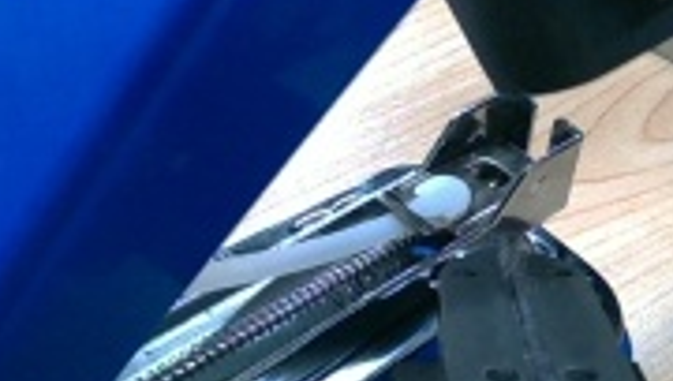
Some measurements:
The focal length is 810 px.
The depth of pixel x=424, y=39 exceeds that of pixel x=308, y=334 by 11.6 cm.
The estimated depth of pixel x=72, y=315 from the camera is 6.4 cm.
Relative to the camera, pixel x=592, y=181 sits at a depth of 16.8 cm.
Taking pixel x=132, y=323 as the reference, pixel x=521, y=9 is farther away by 2.2 cm.
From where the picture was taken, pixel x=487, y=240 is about 10.0 cm away.
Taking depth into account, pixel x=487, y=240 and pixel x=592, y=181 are 7.8 cm apart.
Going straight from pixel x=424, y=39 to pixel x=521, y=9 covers 12.7 cm.
